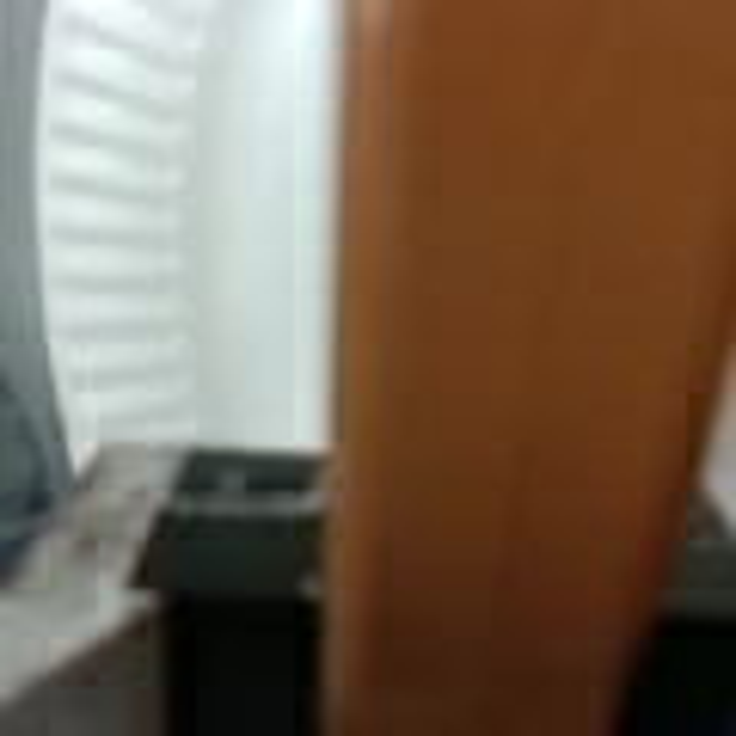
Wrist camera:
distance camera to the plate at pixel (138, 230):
16.5 cm
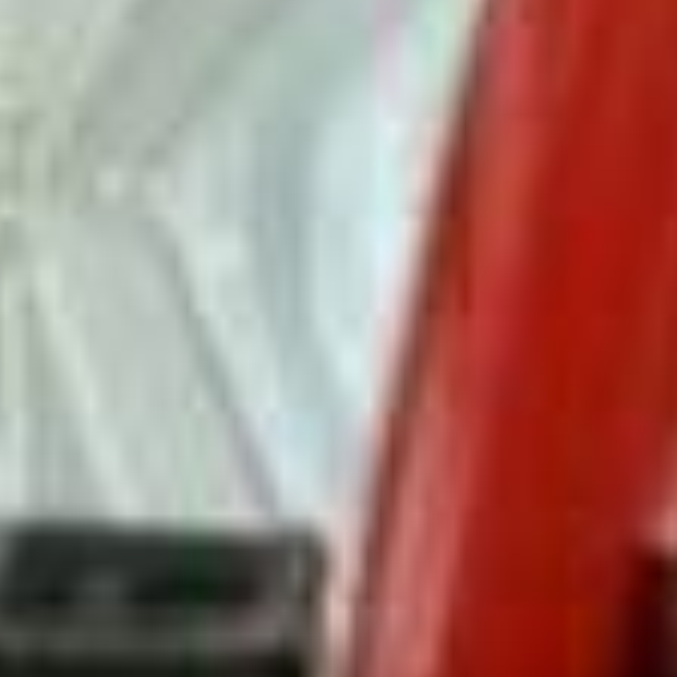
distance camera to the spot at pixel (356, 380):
14.9 cm
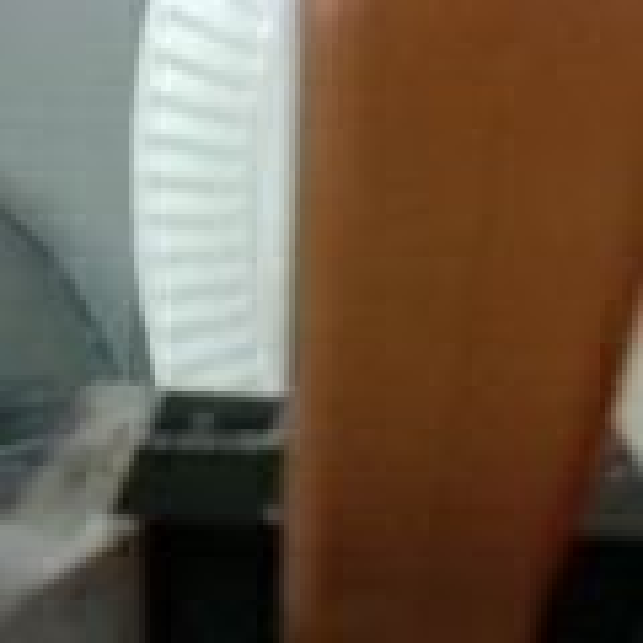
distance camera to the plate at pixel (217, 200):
18.5 cm
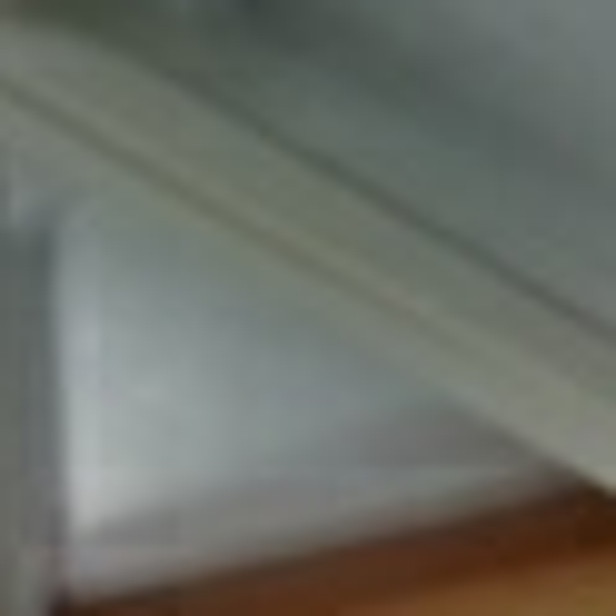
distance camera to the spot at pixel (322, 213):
12.7 cm
